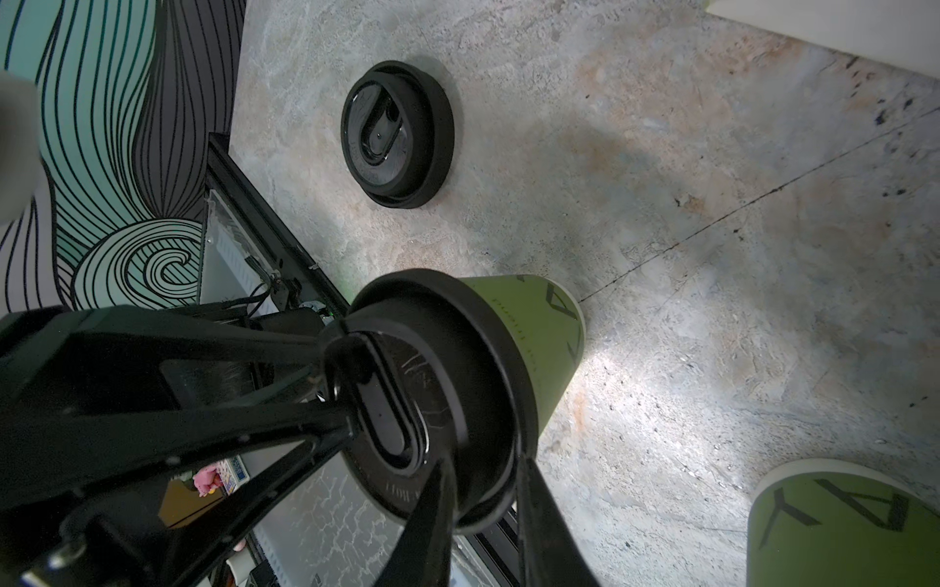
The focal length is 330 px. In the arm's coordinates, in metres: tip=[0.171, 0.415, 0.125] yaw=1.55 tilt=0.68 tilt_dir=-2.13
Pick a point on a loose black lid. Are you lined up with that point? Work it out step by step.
Loose black lid: pixel (397, 135)
Going straight down, the gripper lands at: (480, 477)
Gap right in the image ≈ -0.122 m
Gap up in the image ≈ 0.125 m
Image right, in the arm's axes = (cos(yaw), sin(yaw)) = (cos(1.55), sin(1.55)) = (0.021, 1.000)
Image up, in the arm's axes = (-sin(yaw), cos(yaw)) = (-1.000, 0.021)
Move = gap right × image right + gap up × image up = -0.122 × (0.021, 1.000) + 0.125 × (-1.000, 0.021) = (-0.128, -0.119) m
Target = tip + move = (0.171, 0.415) + (-0.128, -0.119) = (0.043, 0.296) m
Distance to move = √((-0.128)² + (-0.119)²) = 0.175 m
Lined up (within 0.02 m)? 0.175 ≥ 0.02, so no
